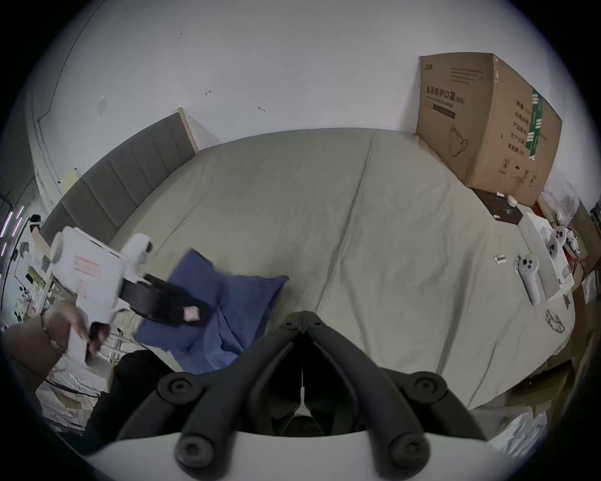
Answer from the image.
**Question:** The surface at (x=413, y=149) further away than the surface at (x=366, y=238)?
[a] Yes
[b] No
**Answer:** a

**Question:** Distance of the surface at (x=190, y=209) from the lens?
[a] 0.51 m
[b] 1.07 m
[c] 0.12 m
[d] 0.25 m
**Answer:** a

**Question:** The surface at (x=379, y=244) and the surface at (x=366, y=238): distance? No need to be exact.
**Answer:** 0.03 m

**Question:** Tell me the distance between the camera and the surface at (x=184, y=110).
[a] 2.69 m
[b] 1.53 m
[c] 0.87 m
**Answer:** c

**Question:** Report the depth value at the surface at (x=154, y=265).
[a] 0.63 m
[b] 0.37 m
[c] 1.06 m
[d] 0.22 m
**Answer:** b

**Question:** What's the range from the camera to the surface at (x=423, y=312)?
[a] 0.22 m
[b] 0.11 m
**Answer:** a

